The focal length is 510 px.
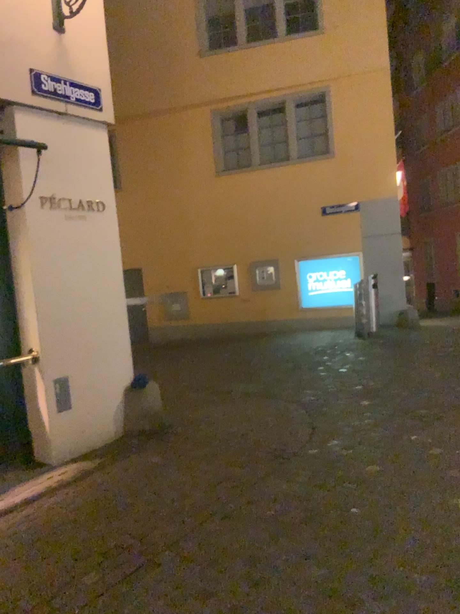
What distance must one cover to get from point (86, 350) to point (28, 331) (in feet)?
1.87

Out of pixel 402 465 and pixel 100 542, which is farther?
pixel 402 465

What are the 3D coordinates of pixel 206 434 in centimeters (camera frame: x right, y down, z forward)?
(-22, 126, 483)

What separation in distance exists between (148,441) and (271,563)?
2.30 metres

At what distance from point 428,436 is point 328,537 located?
69.1 inches

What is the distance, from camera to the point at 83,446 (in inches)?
183

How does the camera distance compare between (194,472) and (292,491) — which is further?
(194,472)

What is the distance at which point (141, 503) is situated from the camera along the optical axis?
3.50 m

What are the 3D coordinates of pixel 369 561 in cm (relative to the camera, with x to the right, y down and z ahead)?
(70, 130, 256)

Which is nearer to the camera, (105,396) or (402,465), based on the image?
(402,465)

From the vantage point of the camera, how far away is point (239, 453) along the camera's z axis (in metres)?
4.28

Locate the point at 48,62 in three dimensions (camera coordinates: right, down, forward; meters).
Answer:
(-1.57, -2.06, 4.46)

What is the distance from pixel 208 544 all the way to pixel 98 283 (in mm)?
2752

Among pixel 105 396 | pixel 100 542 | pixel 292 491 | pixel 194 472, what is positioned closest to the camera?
pixel 100 542

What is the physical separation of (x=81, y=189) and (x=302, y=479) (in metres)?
3.16

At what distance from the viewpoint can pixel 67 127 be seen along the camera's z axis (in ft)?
15.2

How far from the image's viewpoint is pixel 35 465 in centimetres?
432

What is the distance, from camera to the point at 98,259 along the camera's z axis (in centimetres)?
488

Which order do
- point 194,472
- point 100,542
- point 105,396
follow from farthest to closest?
point 105,396 > point 194,472 > point 100,542

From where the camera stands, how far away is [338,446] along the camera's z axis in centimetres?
419

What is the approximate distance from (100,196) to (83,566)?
323cm

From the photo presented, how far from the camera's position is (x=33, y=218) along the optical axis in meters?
4.39

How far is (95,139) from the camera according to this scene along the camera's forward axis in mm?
4914
